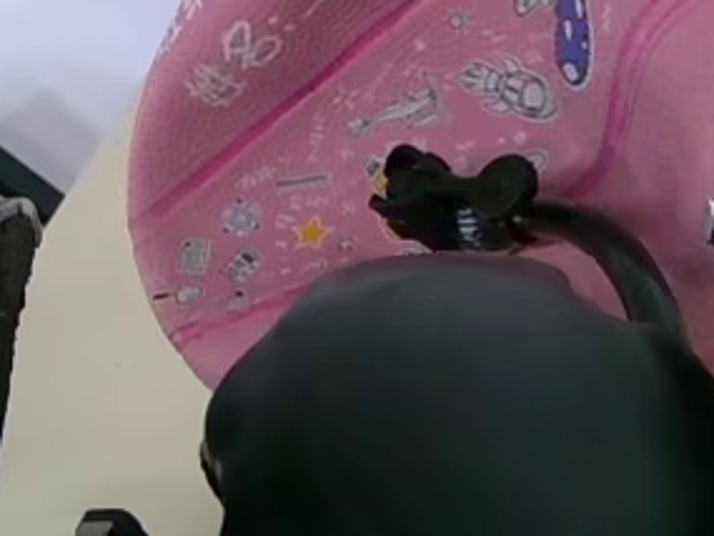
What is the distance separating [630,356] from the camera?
3.22 inches

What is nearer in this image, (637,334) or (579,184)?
(637,334)

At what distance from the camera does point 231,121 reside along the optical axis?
0.239m

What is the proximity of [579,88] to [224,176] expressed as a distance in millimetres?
95

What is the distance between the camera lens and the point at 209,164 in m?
0.245

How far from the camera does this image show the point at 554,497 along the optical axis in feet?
0.229

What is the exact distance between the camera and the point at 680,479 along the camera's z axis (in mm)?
74

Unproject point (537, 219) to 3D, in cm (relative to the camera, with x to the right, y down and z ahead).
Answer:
(3.4, -1.0, 19.0)

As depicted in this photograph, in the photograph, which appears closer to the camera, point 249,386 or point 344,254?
point 249,386

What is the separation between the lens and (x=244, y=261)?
0.802 ft

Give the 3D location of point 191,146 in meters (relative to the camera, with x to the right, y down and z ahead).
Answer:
(-0.041, -0.031, 0.243)

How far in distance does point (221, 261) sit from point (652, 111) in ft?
0.383

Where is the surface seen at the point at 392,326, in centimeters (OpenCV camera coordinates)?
(0.3, 0.5, 8.1)

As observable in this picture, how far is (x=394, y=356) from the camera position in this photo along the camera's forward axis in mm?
79

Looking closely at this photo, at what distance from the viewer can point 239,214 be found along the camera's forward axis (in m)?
0.246

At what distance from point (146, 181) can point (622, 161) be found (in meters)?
0.120

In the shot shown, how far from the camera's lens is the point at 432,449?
0.072m

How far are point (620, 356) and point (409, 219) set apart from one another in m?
0.123
